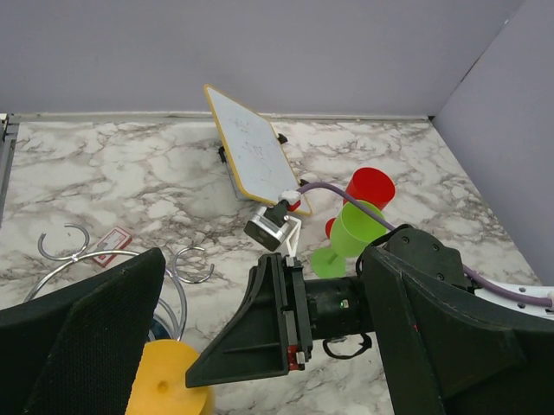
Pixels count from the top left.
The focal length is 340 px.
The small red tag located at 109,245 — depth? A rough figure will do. approximately 23 inches
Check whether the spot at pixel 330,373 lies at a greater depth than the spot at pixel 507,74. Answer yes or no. no
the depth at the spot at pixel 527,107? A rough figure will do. approximately 33 inches
